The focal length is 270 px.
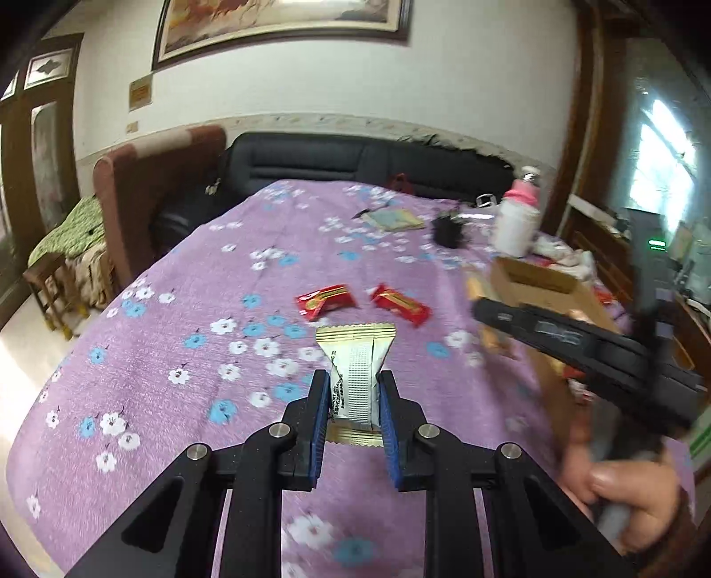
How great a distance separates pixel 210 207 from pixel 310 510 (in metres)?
1.426

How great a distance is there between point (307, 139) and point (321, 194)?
1.021 metres

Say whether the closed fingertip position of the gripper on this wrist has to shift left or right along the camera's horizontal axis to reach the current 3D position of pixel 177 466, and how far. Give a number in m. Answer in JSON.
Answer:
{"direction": "left", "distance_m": 0.049}

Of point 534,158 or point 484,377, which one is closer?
point 484,377

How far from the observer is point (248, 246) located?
1.270 feet

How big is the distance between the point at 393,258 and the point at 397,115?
58.74 inches

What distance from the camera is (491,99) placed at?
47.15 inches

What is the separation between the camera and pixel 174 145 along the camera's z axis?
1.030m

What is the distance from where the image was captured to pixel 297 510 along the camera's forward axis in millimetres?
139

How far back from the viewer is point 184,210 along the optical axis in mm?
1111

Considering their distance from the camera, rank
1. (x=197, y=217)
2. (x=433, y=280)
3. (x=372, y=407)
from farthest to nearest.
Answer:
(x=197, y=217) → (x=433, y=280) → (x=372, y=407)

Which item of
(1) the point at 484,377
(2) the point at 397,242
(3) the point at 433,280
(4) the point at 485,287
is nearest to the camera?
(4) the point at 485,287

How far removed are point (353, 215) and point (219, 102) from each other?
174.4 centimetres

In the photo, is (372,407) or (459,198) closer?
(372,407)

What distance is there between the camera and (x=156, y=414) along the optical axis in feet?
0.557

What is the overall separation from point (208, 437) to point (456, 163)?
165.7 cm

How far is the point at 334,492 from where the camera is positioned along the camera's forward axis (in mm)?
153

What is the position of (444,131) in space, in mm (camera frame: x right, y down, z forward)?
(586, -1108, 1393)

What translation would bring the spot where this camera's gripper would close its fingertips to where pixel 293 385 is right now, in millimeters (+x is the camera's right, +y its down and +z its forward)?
(-49, 31, 90)

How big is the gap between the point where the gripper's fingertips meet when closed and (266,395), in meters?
0.112

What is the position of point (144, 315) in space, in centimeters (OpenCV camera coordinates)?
(-23.6, 1.0, 24.5)

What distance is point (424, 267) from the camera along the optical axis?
390mm

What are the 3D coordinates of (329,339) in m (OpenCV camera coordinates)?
(-0.010, 0.014, 0.120)

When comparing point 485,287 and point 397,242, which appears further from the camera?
point 397,242

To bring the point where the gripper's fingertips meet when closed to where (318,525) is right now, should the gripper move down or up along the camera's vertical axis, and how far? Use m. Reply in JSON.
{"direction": "down", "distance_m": 0.104}

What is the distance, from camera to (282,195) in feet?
1.937

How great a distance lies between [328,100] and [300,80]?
0.803 ft
